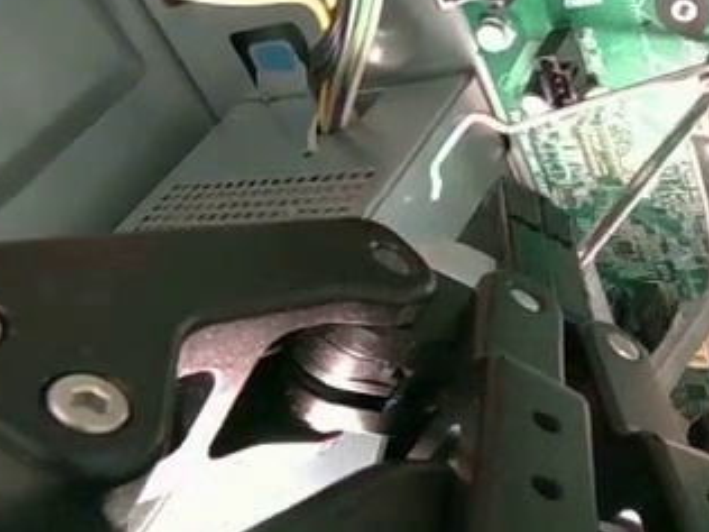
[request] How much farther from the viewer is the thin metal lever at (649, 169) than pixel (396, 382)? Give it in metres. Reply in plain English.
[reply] The depth of the thin metal lever at (649, 169) minus the depth of pixel (396, 382) comes out to 0.074 m.
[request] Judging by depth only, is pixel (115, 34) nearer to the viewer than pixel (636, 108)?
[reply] no
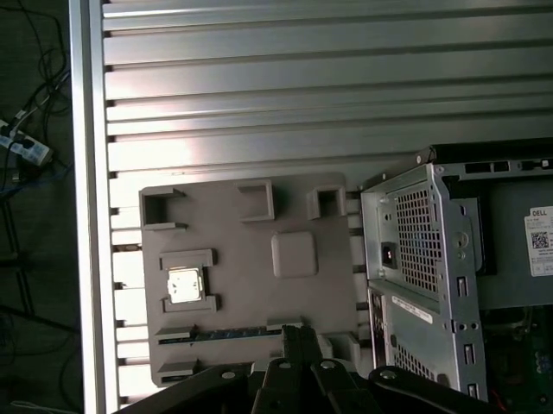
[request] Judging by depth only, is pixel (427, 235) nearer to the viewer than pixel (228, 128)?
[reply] yes
